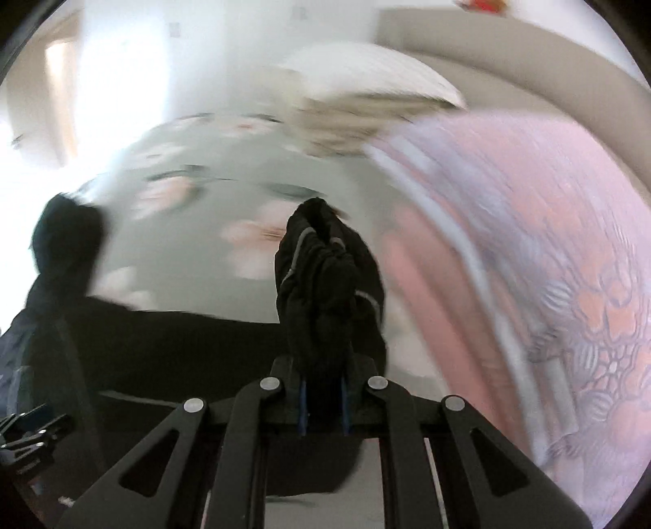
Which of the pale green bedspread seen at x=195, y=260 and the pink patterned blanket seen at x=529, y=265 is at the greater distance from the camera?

The pale green bedspread.

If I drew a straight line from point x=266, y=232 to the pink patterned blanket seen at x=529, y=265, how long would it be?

About 37.6 cm.

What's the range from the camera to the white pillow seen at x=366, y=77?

About 45.0 cm.

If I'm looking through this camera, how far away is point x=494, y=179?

About 20.1 cm.

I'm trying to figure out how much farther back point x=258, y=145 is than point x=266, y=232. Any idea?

About 21.0 cm.

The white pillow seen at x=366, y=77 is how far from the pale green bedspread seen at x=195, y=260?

About 53.8 cm.

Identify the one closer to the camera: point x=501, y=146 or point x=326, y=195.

Point x=501, y=146.

